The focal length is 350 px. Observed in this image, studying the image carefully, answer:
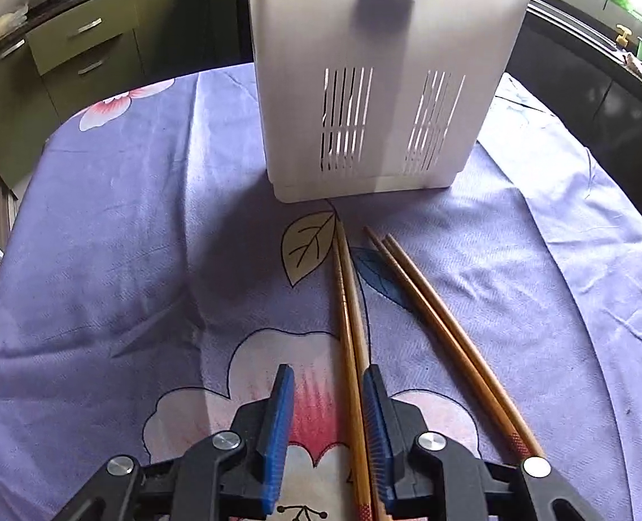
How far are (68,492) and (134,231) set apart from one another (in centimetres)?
17.2

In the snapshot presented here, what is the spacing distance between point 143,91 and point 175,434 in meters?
0.369

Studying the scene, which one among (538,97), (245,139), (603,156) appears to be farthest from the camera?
(538,97)

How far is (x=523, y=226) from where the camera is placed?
0.225m

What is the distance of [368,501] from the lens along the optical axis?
0.416ft

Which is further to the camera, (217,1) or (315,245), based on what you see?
(217,1)

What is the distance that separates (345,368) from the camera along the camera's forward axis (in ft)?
0.543

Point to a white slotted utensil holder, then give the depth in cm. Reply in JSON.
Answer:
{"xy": [376, 90], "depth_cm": 16.3}

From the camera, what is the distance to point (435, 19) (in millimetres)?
129

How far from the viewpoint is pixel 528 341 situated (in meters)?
0.176

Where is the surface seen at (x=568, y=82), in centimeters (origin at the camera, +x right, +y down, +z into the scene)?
(52.0, -39.7, 52.9)

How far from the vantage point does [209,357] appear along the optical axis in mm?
167

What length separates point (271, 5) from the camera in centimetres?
11.6

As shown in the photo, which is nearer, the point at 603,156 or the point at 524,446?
the point at 524,446

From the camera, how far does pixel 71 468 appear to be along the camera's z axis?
0.409 ft

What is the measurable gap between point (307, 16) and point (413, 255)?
14.7 centimetres

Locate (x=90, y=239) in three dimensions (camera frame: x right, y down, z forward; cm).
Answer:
(-16.5, -1.9, 21.0)

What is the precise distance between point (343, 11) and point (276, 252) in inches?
5.37
